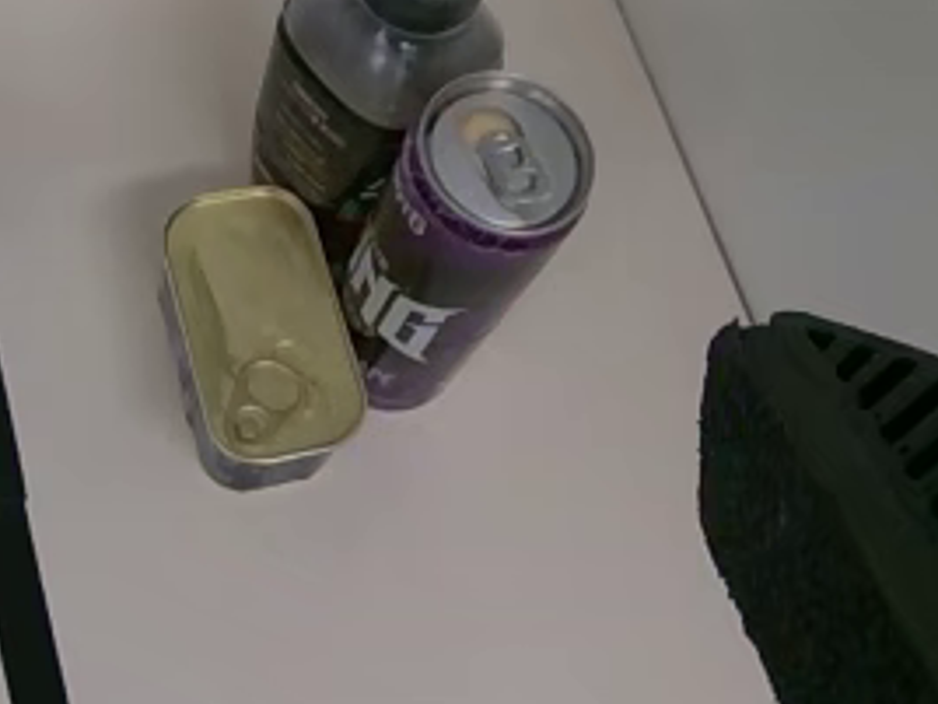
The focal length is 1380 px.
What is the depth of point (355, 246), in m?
0.509
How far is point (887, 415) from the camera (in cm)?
9.5
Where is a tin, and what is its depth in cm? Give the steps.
Position in the image: (257, 327)
Endpoints: (225, 191), (293, 463)
Apparent size = √((293 − 225)² + (463 − 191)²) = 280 px
Real size ≈ 10.1 cm
Depth = focal length × real size / apparent size = 1380 × 10.1 / 280 = 49.8 cm
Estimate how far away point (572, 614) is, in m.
0.505
